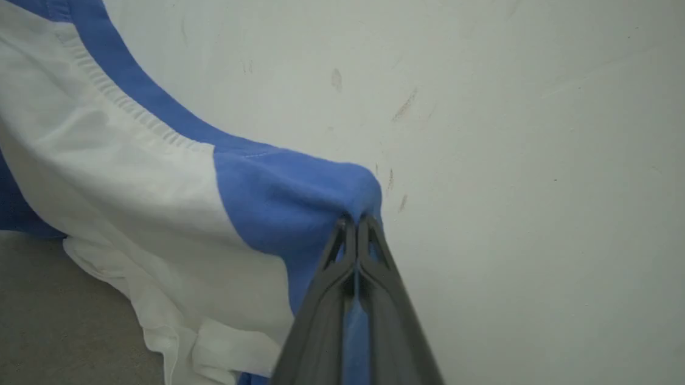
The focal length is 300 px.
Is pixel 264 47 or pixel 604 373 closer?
pixel 604 373

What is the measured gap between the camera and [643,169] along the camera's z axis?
0.467 ft

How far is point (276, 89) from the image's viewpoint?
247 mm

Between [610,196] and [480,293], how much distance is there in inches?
3.79

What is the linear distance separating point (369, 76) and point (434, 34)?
0.049 m

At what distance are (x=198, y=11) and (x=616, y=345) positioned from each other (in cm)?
40.4

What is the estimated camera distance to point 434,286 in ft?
0.705

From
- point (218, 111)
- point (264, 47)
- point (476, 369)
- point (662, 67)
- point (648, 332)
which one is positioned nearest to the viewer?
point (662, 67)

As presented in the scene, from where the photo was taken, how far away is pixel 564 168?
0.160m

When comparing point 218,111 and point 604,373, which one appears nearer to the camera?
point 604,373

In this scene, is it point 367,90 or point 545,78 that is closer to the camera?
point 545,78

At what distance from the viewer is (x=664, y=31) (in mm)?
127

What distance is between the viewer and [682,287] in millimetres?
144

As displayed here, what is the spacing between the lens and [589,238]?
0.529ft

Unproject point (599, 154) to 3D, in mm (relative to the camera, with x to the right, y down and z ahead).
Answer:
(137, -20, 151)

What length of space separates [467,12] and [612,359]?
0.223m

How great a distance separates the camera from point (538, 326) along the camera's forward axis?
185 millimetres

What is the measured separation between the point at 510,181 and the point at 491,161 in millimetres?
16

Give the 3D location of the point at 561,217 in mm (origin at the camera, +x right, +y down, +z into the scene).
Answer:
(126, 15, 166)

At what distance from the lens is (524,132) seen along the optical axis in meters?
0.166

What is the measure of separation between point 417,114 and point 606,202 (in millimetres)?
117

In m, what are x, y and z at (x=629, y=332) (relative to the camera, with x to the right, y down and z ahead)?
(0.165, 0.081, 0.160)

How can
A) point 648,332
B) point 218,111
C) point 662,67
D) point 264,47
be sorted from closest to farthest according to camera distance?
point 662,67 < point 648,332 < point 264,47 < point 218,111
